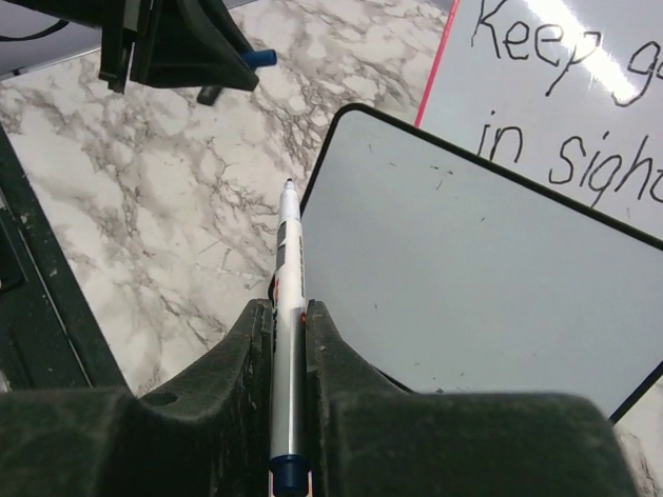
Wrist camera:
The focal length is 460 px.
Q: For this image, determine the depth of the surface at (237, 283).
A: It's about 48.1 cm away.
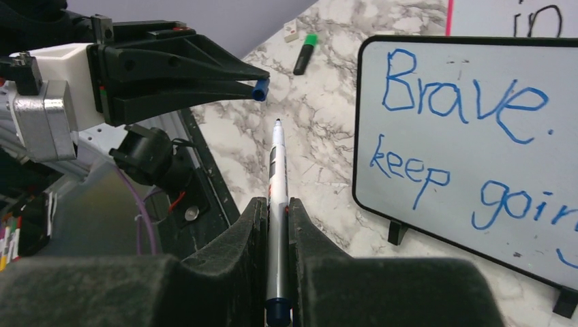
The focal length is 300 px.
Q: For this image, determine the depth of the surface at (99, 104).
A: It's about 22.0 cm away.
